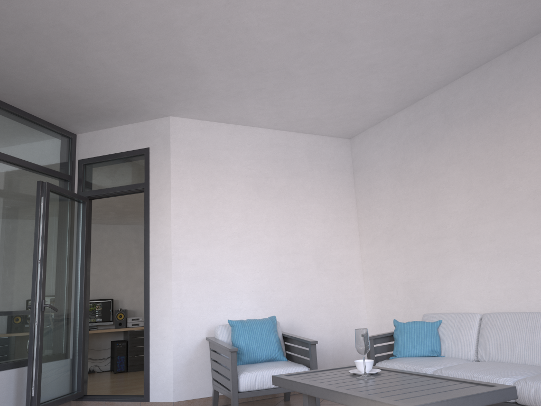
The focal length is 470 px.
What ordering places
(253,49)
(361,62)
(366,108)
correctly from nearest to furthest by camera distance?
(253,49) < (361,62) < (366,108)

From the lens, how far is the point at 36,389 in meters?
3.94

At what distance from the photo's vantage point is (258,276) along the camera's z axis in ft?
16.2

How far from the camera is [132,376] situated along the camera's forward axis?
7605 millimetres

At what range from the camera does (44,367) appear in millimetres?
4133

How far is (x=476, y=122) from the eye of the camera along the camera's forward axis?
4.20m

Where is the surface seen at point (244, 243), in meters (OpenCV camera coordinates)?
(-0.28, 0.43, 4.96)

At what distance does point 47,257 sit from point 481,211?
3.93 metres

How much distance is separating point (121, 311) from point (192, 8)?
6.73 metres

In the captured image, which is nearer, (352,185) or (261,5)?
(261,5)

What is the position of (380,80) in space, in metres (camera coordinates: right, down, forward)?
(1.02, -1.14, 4.35)

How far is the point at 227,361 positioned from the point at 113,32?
271 centimetres

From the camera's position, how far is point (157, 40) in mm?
3503

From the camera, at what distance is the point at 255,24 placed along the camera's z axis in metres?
3.37

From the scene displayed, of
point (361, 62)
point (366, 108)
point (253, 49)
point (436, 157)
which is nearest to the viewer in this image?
point (253, 49)

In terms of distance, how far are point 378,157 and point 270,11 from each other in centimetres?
262

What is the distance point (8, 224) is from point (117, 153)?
1.29 metres

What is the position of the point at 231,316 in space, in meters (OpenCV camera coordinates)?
(-0.39, 1.14, 4.73)

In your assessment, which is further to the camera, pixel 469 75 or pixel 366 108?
pixel 366 108

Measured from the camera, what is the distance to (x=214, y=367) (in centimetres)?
427

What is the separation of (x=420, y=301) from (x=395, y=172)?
1.40 meters

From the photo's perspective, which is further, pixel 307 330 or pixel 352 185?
pixel 352 185

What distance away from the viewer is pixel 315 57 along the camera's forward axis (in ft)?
12.7
